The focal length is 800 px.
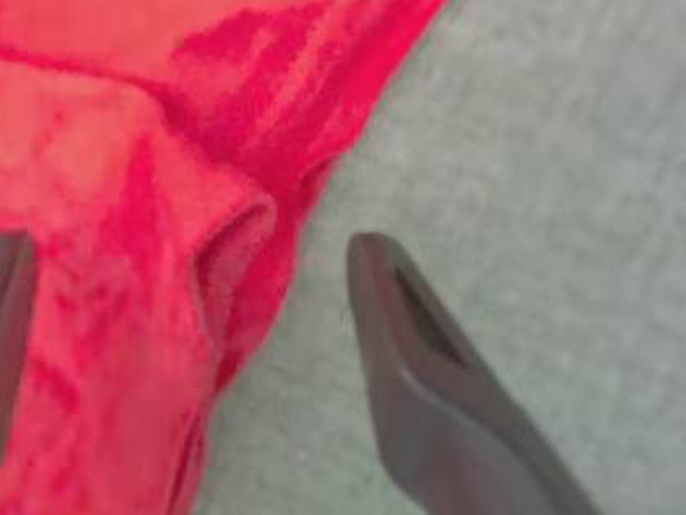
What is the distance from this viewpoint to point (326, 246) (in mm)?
130

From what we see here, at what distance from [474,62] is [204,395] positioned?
68 mm

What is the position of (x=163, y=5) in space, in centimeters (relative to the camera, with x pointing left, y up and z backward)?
(2.8, 4.1, -12.3)

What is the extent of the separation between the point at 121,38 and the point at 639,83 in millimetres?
81

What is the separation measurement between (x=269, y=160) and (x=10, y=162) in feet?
0.140

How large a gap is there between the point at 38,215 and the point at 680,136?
0.101m

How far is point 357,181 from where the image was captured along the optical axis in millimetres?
129

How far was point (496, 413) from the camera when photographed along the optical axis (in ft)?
0.268

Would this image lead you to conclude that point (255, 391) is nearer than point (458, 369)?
No

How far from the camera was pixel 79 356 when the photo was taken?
13.0 cm

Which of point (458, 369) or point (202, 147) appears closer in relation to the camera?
point (458, 369)

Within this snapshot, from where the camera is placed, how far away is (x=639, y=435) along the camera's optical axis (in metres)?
0.138

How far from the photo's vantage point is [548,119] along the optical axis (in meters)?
0.130

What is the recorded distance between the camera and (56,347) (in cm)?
12.9

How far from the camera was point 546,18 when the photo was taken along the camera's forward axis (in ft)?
0.422

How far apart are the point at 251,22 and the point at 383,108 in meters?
0.025

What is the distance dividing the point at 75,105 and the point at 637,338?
9.6 cm

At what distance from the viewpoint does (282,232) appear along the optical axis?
12.8 cm

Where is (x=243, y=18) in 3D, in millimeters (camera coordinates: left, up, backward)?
(15, 38, -123)

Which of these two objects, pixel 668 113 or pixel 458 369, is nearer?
pixel 458 369

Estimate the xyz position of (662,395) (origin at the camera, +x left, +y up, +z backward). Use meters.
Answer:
(-0.049, -0.021, -0.137)
